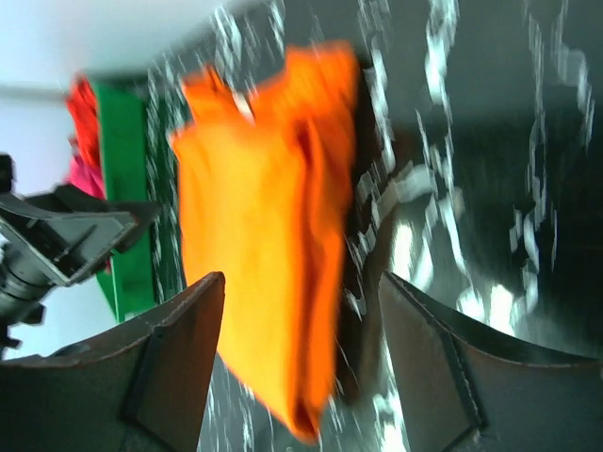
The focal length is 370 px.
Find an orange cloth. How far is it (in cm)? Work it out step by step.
Pixel: (82, 99)
Endpoints: (79, 79), (87, 164)
Size in the image = √((87 - 79)² + (164 - 79)²) = 85 px
Real size ≈ 12.5 cm
Distance from the camera = focal length · real size / size in the image = 370 · 12.5 / 85 = 54.4 cm
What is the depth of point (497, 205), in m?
0.144
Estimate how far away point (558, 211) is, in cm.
12.7
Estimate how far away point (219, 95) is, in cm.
30.8
